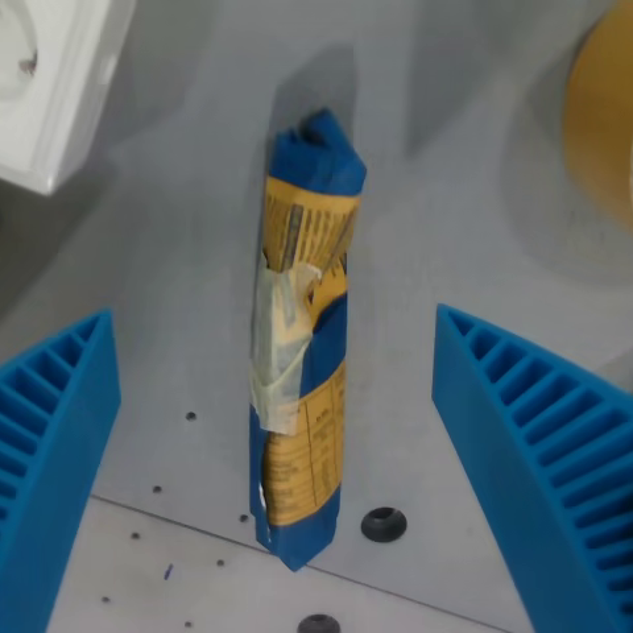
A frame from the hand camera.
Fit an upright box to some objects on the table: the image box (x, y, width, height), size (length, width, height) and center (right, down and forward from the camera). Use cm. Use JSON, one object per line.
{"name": "blue and yellow wrapper", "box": [249, 111, 118, 460], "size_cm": [14.8, 3.1, 3.7], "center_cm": [-0.5, 1.2, 25.9]}

